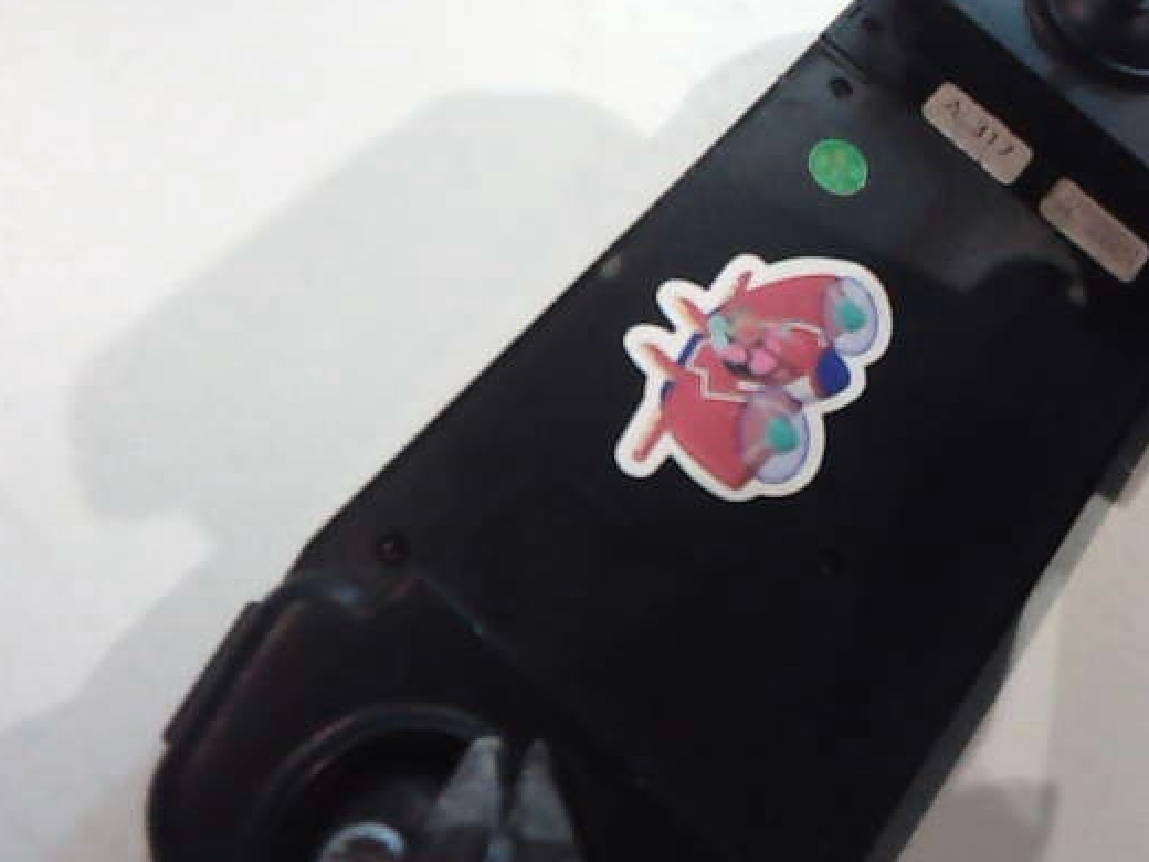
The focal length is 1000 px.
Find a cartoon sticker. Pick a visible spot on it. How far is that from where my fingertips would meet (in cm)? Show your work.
Where the fingertips would meet: pixel (508, 789), depth ≈ 9.5 cm
Cartoon sticker: pixel (754, 374), depth ≈ 14.8 cm
Forward = object depth − fingertip depth = 14.8 − 9.5 = 5.3 cm
Right of the fingertips ≈ 3.1 cm
Down from the fingertips ≈ -4.0 cm
Straight-line distance = √(forward² + right² + down²) = √(5.3² + 3.1² + (-4.0)²) = 7.3 cm
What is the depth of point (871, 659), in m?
0.138
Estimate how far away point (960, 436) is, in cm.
15.3
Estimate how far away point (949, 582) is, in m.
0.144
